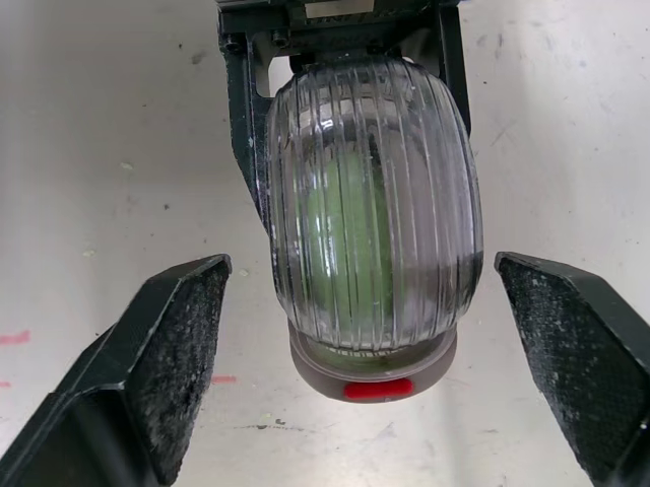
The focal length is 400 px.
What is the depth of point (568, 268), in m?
0.079
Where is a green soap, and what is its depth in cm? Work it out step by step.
Position in the image: (348, 283)
Edges: (308, 251), (389, 246)
Size in the image = sqrt((389 - 308)**2 + (251 - 246)**2) = 81 px
Real size ~ 1.7 cm
Depth = focal length * real size / size in the image = 400 * 1.7 / 81 = 8.4 cm
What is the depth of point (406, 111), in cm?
8.7
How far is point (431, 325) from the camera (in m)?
0.090
